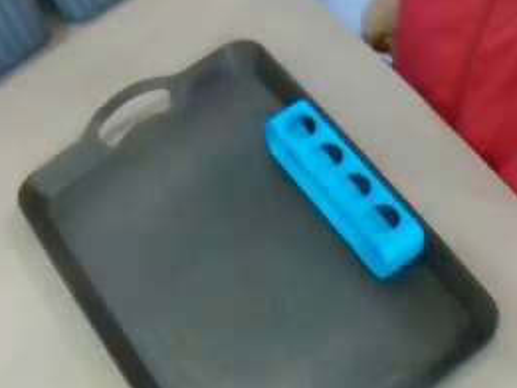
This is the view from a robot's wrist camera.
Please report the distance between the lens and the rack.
About 59.7 centimeters.
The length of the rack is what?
Approximately 17.7 centimeters.
